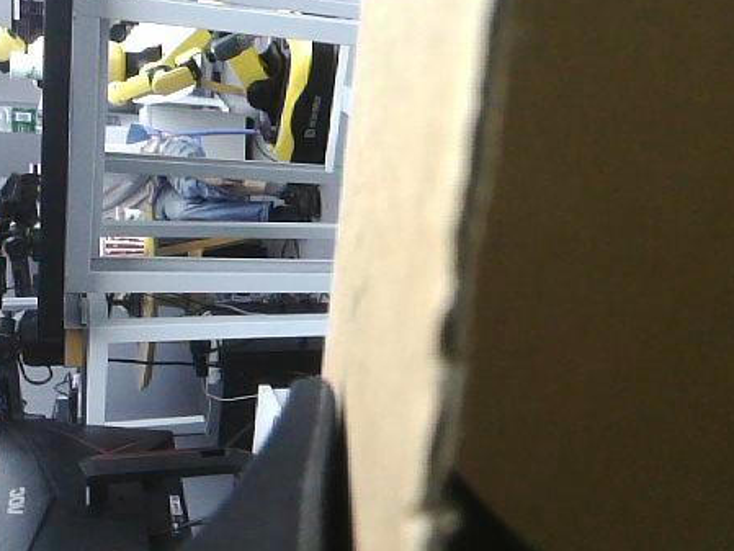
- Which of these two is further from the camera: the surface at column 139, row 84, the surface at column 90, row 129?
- The surface at column 139, row 84.
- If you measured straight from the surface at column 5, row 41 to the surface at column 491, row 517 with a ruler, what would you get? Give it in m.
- Approximately 3.28 m.
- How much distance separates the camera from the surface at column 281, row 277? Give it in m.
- Approximately 1.91 m.
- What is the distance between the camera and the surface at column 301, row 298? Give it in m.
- Approximately 2.12 m.
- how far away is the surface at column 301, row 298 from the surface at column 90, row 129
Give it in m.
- Approximately 0.75 m.
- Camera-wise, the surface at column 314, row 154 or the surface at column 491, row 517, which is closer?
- The surface at column 491, row 517.
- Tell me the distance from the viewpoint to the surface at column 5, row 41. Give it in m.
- Approximately 2.93 m.
